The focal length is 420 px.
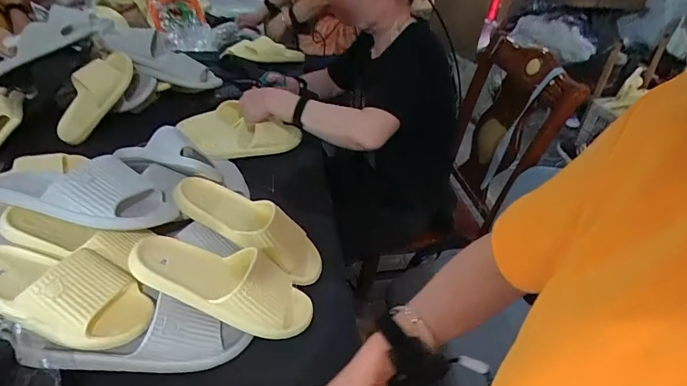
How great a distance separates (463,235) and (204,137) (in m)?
0.852

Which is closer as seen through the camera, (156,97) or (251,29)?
(156,97)

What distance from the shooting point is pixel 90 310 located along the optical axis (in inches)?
20.35

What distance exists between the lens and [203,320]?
1.867 feet

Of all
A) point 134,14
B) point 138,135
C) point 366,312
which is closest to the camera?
point 138,135

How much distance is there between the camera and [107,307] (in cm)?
53.2

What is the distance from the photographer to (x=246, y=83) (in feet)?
3.775

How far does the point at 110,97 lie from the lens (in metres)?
1.094

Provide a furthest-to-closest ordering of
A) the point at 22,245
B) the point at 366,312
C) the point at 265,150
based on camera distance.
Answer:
the point at 366,312
the point at 265,150
the point at 22,245

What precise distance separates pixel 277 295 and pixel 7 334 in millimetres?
321

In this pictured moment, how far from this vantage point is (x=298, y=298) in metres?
0.655

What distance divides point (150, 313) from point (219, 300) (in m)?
0.099

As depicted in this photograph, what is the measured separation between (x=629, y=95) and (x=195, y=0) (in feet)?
7.398

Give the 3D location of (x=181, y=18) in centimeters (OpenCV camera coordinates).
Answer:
(-67.7, -72.9, 174.7)

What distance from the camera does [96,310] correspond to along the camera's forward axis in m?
0.521

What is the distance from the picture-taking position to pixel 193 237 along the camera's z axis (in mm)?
664

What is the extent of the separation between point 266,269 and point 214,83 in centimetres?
74.1

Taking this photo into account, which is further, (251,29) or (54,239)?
(251,29)

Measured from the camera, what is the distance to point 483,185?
1341 mm

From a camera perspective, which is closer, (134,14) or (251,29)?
(134,14)

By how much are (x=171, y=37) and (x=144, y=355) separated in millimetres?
1603

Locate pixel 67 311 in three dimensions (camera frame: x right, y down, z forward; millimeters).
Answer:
(-329, 141, 498)

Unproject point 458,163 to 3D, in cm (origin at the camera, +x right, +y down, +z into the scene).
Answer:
(41.4, -10.5, 150.1)
